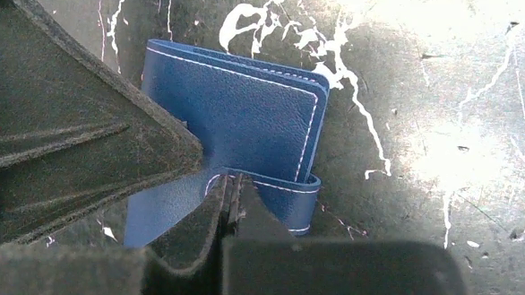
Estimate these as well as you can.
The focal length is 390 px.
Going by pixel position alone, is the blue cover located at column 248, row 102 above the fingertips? yes
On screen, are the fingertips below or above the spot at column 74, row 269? above
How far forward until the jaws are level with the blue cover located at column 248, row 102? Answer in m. 0.019
